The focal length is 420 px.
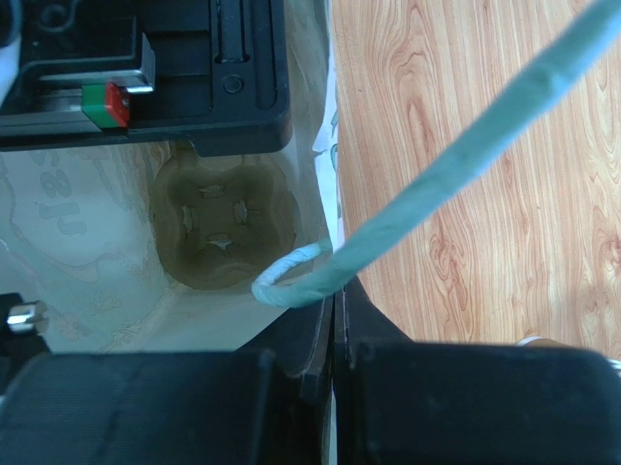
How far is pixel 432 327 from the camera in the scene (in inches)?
15.95

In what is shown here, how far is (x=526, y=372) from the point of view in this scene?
0.105ft

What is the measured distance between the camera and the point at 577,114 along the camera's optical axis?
0.393m

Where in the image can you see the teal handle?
[469,155]

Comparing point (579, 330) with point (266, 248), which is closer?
point (266, 248)

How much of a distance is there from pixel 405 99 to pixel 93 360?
0.380m

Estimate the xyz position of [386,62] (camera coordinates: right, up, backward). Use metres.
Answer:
(0.069, 0.153, -0.371)

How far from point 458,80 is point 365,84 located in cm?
8.8

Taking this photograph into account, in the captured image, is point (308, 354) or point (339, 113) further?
point (339, 113)

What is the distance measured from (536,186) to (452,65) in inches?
5.69

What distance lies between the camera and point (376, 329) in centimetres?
8.9

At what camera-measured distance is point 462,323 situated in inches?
16.05

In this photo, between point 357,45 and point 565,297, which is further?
point 565,297

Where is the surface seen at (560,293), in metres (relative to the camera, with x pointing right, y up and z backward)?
(0.258, -0.063, -0.414)

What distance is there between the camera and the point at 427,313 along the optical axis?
1.322 ft

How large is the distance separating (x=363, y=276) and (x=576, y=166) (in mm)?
241

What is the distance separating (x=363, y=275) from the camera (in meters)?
0.393

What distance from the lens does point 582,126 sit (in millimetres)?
395
